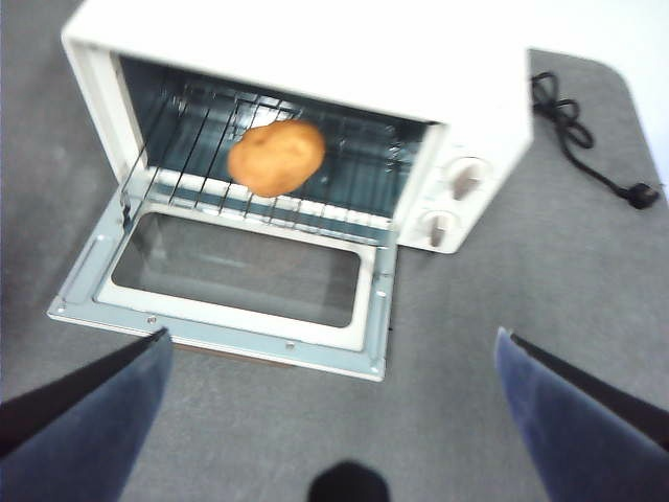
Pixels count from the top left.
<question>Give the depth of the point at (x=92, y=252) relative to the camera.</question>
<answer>42.6 cm</answer>
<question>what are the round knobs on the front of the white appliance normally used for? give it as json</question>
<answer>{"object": "knobs", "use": "adjusting the appliance's settings"}</answer>
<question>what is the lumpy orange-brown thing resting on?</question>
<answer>the wire rack</answer>
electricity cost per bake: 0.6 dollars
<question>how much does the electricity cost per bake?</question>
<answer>it costs 0.6 dollars per bake.</answer>
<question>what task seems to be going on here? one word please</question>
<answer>cooking</answer>
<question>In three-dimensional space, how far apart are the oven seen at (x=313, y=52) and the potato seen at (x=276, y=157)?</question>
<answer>8.9 cm</answer>
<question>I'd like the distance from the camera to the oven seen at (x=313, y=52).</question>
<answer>36.7 cm</answer>
